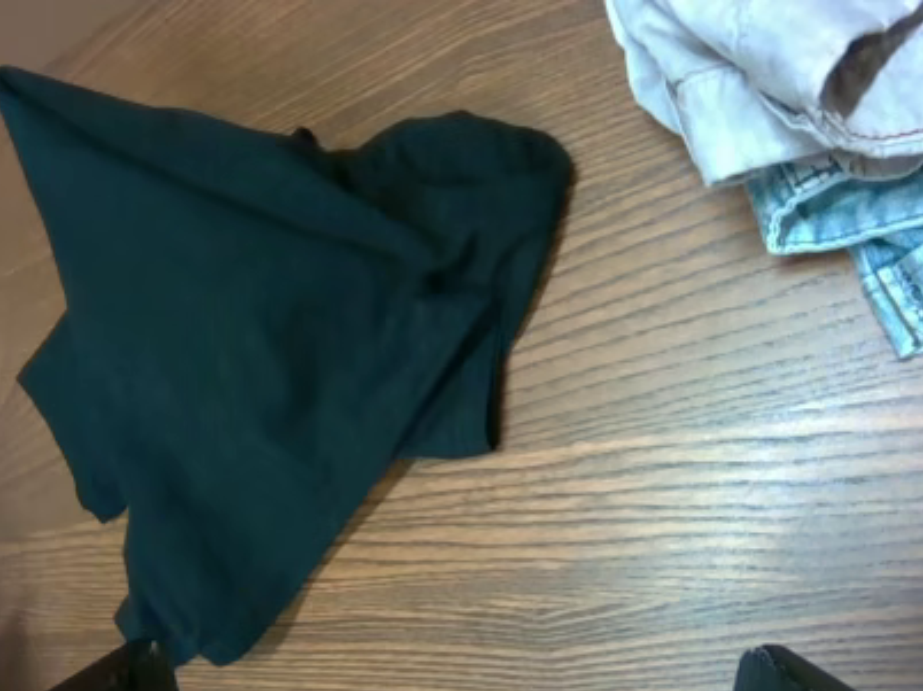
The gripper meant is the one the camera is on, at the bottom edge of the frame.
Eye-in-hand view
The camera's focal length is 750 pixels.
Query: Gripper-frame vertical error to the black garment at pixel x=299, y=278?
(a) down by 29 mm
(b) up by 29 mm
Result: (a) down by 29 mm
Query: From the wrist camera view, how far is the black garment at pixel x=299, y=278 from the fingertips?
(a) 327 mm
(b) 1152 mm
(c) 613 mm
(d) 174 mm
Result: (a) 327 mm
